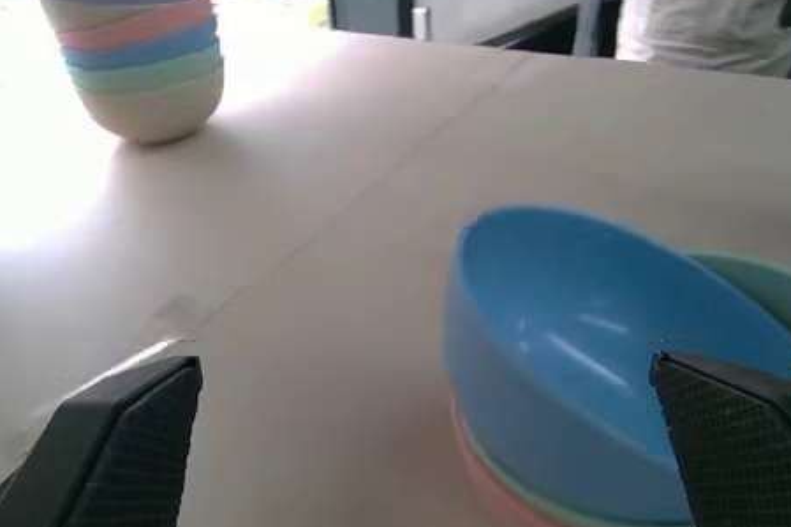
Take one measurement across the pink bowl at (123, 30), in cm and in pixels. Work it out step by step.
Physical span ~ 11.5 cm
Edges: (69, 47), (211, 5)
Span in the image = sqrt((211 - 69)**2 + (47 - 5)**2) = 148 px
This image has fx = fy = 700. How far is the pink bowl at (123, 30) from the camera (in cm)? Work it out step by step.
Distance from the camera = focal length * physical span / span in the image = 700 * 11.5 / 148 = 54.4 cm
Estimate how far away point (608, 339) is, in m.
0.273
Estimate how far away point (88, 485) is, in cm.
6.7
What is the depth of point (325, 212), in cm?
46.2
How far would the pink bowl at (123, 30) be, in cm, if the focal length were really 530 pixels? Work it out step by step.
Distance from the camera = focal length * physical span / span in the image = 530 * 11.5 / 148 = 41.2 cm
